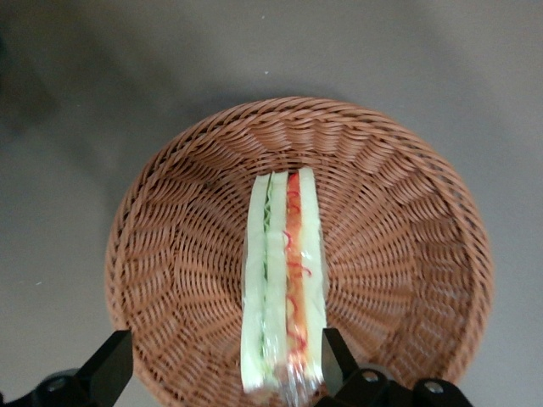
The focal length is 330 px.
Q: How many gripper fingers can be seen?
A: There are two gripper fingers.
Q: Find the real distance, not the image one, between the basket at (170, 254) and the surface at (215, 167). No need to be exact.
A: About 9 centimeters.
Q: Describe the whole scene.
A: A round brown woven basket rests on a plain grey surface. Inside it is a long item in clear wrapping with pale, green and red-orange layers. Black gripper fingers reach in from the bottom of the view.
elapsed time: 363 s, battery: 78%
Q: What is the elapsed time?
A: 363 s
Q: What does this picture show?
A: A clear-wrapped item that looks like a sandwich sits in a round woven basket, with two black gripper fingers at the bottom edge.
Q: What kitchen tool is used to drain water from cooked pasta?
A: A colander.
